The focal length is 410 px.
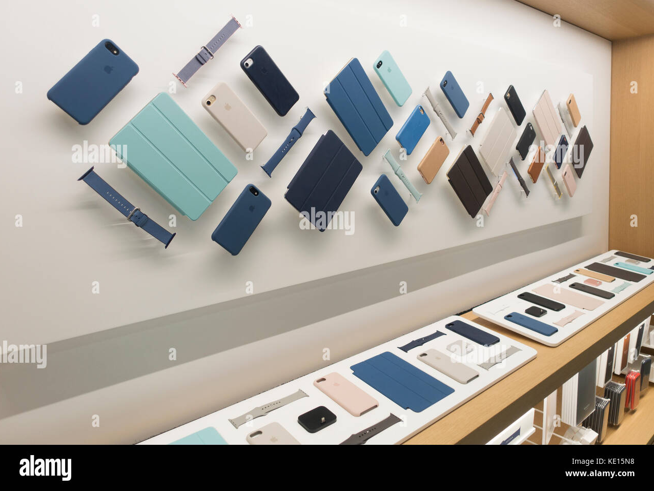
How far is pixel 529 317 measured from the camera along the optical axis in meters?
1.44

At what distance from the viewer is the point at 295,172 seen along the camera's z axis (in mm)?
1077

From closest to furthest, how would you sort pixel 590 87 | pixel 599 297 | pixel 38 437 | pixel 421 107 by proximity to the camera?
1. pixel 38 437
2. pixel 421 107
3. pixel 599 297
4. pixel 590 87

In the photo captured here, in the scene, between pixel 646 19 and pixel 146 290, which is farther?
pixel 646 19

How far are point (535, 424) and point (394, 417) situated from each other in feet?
2.51

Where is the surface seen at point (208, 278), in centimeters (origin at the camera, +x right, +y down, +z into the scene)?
(-28, 8, 96)

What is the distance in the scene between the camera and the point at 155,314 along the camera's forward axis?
0.89 meters

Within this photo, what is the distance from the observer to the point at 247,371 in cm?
108

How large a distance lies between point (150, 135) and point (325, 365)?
79 centimetres

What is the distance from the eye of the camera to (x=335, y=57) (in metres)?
1.09

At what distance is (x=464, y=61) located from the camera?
1390 millimetres

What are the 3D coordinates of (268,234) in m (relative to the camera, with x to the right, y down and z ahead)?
(-0.15, -0.03, 1.04)

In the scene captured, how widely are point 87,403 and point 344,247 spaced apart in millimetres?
724

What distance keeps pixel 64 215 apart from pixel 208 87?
0.41 m

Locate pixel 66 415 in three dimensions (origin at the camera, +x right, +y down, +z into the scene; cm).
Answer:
(-54, 36, 85)

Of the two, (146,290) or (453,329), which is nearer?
(146,290)

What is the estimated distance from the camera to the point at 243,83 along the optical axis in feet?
3.18

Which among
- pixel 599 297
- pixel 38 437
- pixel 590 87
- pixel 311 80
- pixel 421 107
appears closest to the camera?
pixel 38 437

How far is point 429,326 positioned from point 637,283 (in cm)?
104

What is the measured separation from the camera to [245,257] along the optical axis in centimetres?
101

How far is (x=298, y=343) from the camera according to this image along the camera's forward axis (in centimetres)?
117

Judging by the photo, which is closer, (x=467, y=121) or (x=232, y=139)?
(x=232, y=139)
